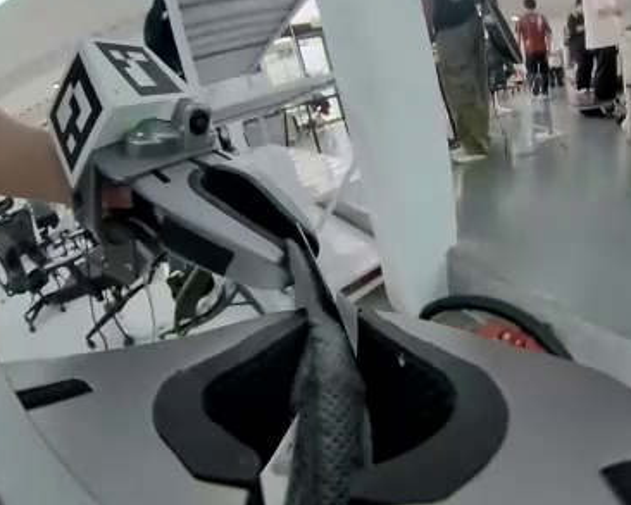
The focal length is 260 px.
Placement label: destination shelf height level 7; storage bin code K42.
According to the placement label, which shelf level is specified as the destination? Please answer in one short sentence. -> The destination is shelf level 7.
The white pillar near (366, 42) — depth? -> It's 50.9 centimeters away.
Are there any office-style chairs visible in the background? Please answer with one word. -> Yes
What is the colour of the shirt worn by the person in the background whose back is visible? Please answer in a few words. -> Red.
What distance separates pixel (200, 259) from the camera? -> I'd say 13.7 centimeters.
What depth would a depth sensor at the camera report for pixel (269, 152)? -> 209.6 centimeters or so.
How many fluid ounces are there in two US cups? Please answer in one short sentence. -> There are 16 US fluid ounces in two US cups.
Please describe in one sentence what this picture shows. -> A gripper holds a grey, textured object while a second gripper bearing black-and-white square markers reaches towards it, in a large indoor room with chairs and several people in the background.
